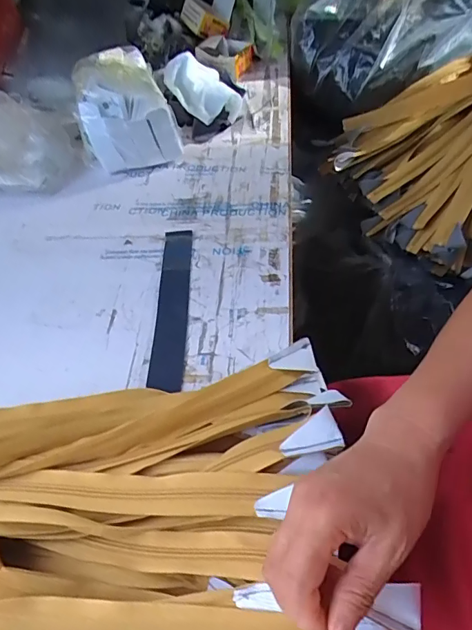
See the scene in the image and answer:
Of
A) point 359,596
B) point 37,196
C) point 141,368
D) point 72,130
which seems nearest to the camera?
point 359,596

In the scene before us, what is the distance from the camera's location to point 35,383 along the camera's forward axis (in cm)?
51.5

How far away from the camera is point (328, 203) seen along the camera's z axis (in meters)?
0.864

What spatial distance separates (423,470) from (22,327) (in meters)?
0.481

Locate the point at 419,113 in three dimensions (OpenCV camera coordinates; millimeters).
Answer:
(336, -369, 823)

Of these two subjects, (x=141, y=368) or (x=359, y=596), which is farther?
(x=141, y=368)

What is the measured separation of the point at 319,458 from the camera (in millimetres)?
355

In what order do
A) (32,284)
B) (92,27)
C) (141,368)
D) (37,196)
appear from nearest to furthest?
(141,368), (32,284), (37,196), (92,27)

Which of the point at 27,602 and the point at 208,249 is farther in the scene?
the point at 208,249

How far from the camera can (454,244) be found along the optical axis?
0.710 metres

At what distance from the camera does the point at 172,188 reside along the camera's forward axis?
0.677 m

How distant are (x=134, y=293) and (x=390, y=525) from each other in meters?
0.409

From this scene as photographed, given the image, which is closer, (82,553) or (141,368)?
(82,553)

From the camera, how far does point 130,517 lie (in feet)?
1.171

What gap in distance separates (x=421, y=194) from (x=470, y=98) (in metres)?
0.190

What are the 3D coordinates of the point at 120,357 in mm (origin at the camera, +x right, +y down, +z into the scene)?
(-132, 48, 510)

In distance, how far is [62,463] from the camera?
1.333 feet

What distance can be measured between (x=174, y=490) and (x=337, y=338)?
0.557 m

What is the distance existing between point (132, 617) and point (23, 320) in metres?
0.372

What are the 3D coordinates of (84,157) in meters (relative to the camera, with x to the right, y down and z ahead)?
(-0.242, -0.251, 0.715)

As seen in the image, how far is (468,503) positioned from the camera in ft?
1.161

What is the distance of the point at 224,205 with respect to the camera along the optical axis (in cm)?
64.3

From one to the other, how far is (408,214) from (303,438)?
21.07 inches
